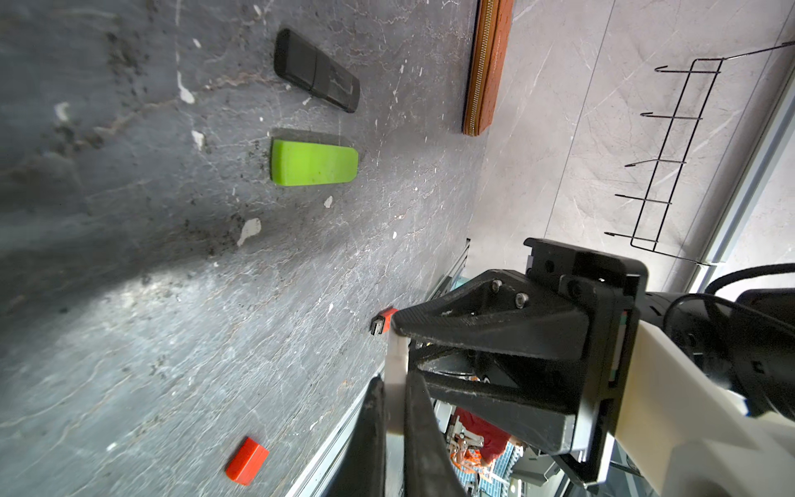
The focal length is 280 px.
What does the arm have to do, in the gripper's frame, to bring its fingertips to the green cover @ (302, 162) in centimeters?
That's 4.2 centimetres to the left, 6.0 centimetres up and 6.3 centimetres forward.

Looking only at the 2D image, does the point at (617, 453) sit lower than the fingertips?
Yes.

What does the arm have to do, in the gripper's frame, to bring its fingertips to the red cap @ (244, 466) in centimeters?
That's 7.6 centimetres to the left, 7.1 centimetres down and 1.4 centimetres forward.

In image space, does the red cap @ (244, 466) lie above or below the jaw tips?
The red cap @ (244, 466) appears below the jaw tips in the photo.

